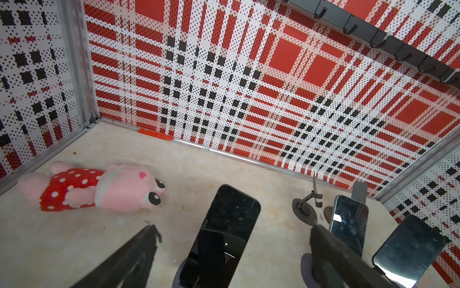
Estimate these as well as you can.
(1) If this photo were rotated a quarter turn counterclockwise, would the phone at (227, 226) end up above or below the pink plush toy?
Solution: above
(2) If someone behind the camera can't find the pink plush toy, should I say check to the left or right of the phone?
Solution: left
